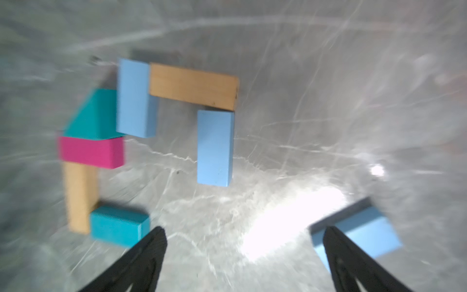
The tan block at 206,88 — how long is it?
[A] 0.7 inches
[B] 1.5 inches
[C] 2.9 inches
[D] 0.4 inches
C

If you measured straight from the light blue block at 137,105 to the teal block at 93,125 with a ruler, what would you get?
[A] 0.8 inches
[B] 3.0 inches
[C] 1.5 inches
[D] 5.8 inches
C

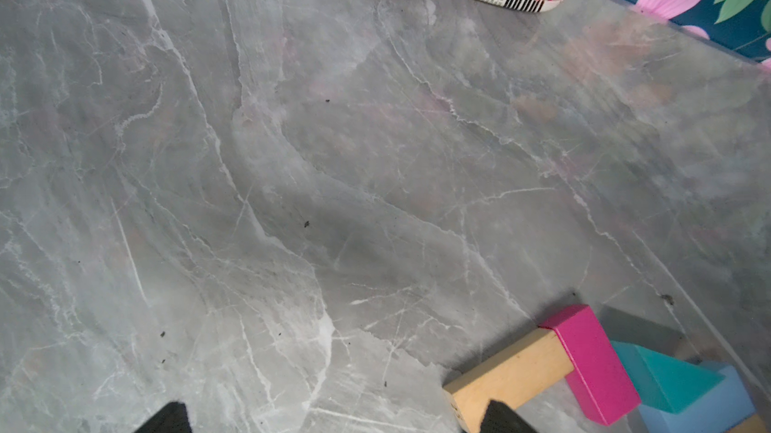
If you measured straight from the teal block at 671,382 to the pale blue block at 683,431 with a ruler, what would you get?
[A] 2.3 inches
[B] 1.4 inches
B

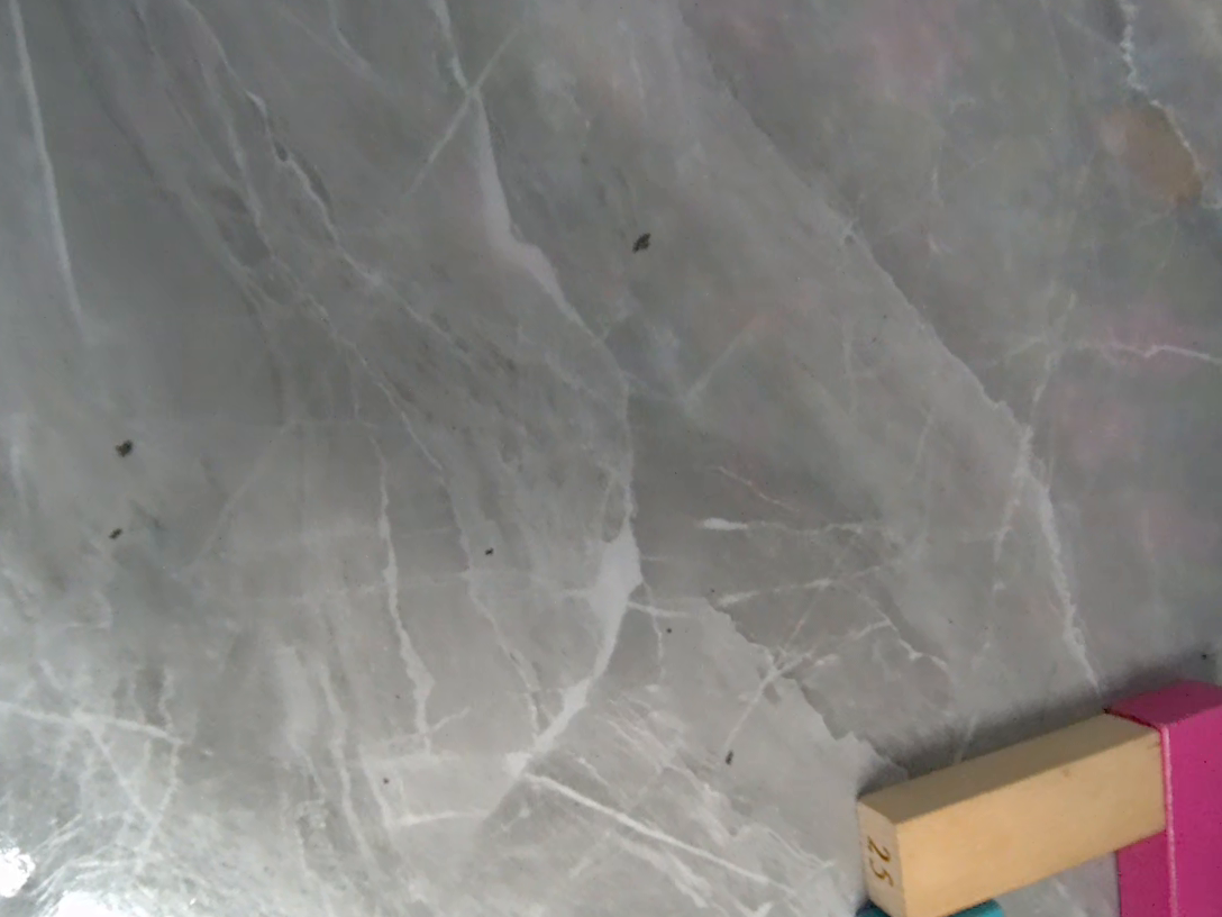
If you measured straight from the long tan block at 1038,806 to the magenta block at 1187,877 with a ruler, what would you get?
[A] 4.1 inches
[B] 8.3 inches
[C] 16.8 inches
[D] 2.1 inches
D

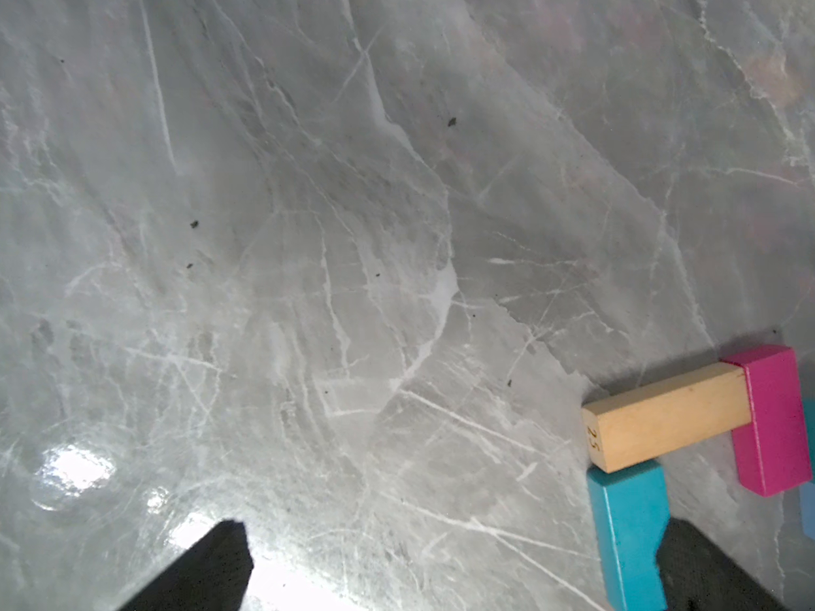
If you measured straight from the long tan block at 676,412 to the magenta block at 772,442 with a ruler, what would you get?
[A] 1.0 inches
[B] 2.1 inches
B

